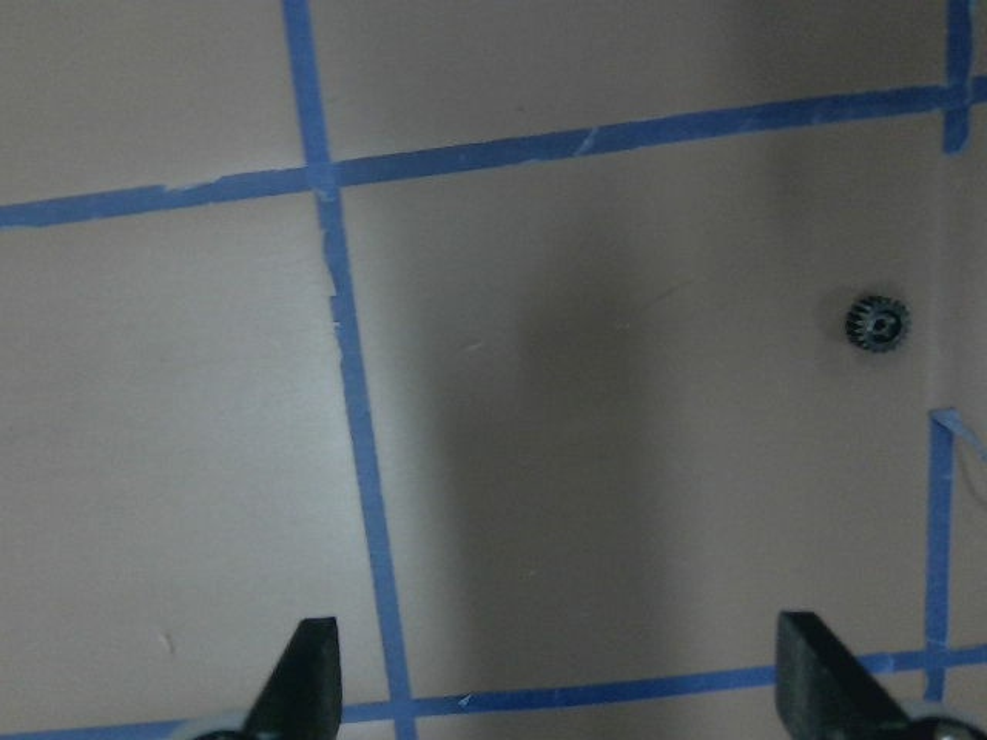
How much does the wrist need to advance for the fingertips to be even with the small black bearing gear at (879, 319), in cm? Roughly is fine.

13cm

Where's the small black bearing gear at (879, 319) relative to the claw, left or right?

Right

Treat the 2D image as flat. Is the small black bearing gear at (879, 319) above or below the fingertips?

Above

